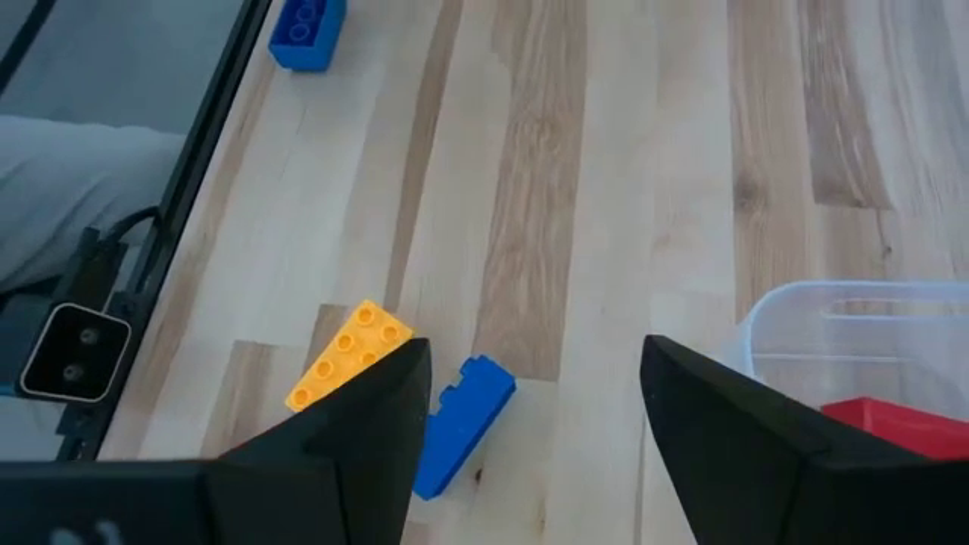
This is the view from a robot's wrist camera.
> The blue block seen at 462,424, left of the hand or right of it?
Hmm, left.
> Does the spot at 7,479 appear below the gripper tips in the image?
Yes.
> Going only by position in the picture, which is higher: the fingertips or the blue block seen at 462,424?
The fingertips are higher in the picture.
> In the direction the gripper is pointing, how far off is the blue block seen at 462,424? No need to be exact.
8 centimetres ahead.
